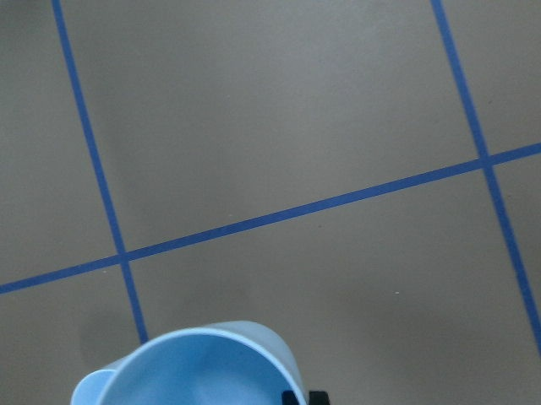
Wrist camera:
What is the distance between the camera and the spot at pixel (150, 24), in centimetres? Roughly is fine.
Around 43 centimetres.

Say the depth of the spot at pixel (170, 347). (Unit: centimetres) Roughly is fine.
That's 21 centimetres.

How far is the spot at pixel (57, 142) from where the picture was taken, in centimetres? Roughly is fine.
Depth: 44 centimetres.

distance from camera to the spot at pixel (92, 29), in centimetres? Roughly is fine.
Around 44 centimetres.

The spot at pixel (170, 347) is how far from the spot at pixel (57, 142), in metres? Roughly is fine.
It comes to 0.33 metres.

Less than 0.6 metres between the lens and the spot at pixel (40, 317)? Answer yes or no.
yes

